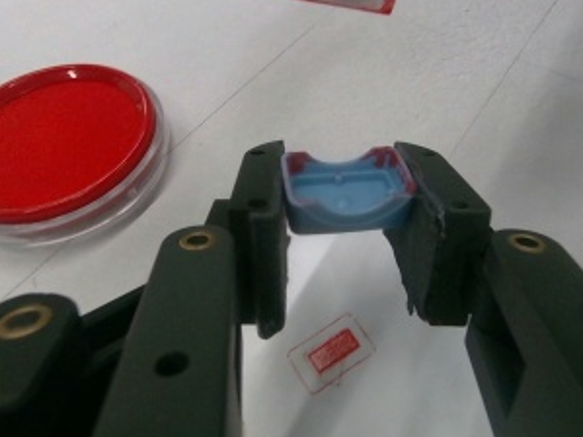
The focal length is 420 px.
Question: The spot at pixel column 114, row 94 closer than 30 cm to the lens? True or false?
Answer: true

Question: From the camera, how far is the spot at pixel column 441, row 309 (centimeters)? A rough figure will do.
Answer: approx. 7 cm

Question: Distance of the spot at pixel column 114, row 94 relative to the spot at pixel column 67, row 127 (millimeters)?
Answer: approx. 22 mm

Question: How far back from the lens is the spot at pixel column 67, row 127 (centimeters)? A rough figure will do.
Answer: approx. 16 cm

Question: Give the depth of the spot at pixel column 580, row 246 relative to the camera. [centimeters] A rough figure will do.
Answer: approx. 13 cm

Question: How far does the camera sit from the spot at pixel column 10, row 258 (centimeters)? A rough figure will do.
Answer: approx. 15 cm

